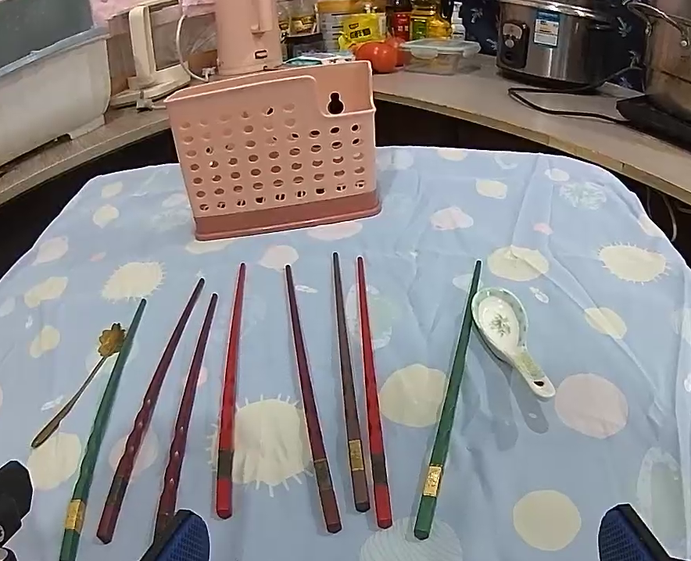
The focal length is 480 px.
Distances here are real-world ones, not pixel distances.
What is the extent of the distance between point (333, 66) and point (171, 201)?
25.4 cm

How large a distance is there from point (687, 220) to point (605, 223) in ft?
0.875

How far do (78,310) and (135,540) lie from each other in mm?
254

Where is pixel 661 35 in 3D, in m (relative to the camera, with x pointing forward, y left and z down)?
(0.598, -0.484, -0.438)

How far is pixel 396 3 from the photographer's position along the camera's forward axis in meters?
1.182

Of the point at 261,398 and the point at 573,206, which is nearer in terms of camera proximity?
the point at 261,398

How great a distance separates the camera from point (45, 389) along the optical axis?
316mm

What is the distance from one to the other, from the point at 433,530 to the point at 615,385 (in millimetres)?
153

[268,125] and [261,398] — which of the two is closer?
[261,398]

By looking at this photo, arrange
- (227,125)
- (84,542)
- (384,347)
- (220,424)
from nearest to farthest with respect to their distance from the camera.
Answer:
(84,542) → (220,424) → (384,347) → (227,125)

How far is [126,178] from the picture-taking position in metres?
0.644

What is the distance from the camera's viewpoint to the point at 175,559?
8.7 cm

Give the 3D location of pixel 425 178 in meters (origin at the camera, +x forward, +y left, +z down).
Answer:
(0.530, -0.086, -0.116)

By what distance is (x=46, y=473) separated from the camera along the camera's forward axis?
0.248 meters

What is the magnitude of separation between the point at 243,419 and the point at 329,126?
0.891 feet

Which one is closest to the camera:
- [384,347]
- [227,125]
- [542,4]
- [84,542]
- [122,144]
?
[84,542]

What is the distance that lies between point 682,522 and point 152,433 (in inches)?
12.10

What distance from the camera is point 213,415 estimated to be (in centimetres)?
27.9

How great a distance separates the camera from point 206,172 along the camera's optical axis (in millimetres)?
444

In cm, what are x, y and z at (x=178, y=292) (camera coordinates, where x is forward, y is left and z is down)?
(40.1, 14.3, 0.6)

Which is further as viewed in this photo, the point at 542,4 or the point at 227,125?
the point at 542,4

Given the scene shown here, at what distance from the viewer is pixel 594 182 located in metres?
0.501

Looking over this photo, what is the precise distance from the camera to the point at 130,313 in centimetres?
38.3
